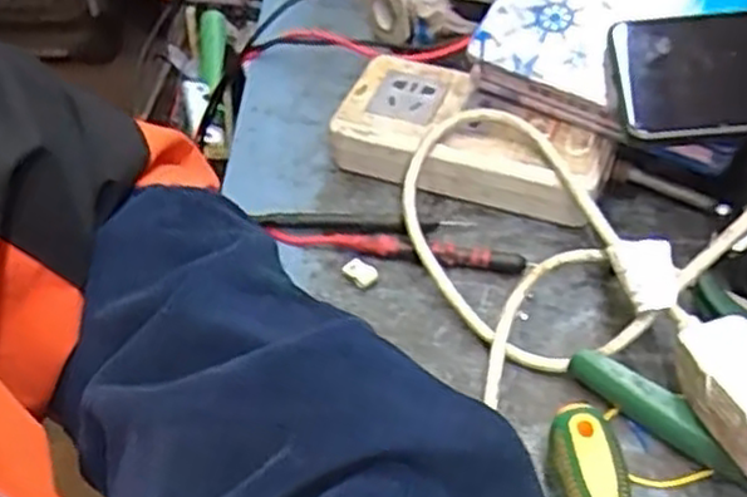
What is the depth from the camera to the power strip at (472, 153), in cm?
47.5
